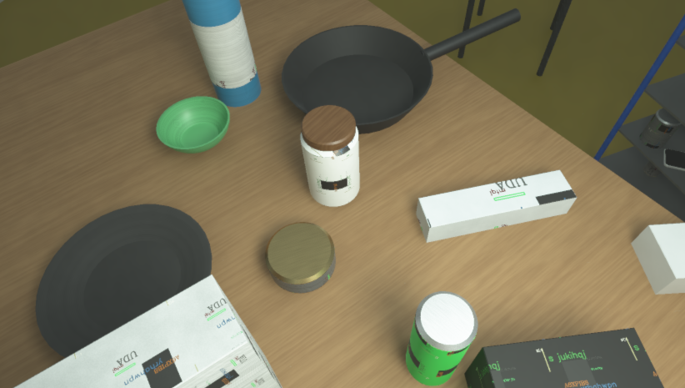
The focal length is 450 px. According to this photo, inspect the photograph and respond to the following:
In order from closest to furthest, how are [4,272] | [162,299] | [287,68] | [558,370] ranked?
1. [558,370]
2. [162,299]
3. [4,272]
4. [287,68]

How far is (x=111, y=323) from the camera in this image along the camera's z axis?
53.2cm

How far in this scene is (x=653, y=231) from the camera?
1.717 feet

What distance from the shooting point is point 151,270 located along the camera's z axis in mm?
570

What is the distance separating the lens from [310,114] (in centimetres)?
54.1

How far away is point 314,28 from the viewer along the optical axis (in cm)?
85.9

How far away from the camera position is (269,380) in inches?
15.09

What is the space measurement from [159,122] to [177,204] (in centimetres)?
13.8

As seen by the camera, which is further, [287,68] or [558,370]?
[287,68]

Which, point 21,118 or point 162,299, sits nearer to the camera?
point 162,299

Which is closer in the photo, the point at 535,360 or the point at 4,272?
the point at 535,360

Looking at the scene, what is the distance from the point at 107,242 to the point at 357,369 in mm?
366

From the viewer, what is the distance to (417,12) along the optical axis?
2.476m

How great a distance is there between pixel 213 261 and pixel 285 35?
0.477 metres

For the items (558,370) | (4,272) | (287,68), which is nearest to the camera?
(558,370)

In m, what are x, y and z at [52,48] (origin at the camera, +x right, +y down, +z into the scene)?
(-0.560, -0.279, 0.862)

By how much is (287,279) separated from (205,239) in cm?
12.8

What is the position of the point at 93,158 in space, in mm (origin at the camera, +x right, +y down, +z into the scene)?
(-385, -56, 692)

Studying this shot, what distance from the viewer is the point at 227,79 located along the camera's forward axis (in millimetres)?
697

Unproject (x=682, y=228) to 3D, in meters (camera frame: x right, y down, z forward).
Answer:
(0.395, 0.040, 0.524)

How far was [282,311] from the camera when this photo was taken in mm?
535

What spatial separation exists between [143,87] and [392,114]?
437mm

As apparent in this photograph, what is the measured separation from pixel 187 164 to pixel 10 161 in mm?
285
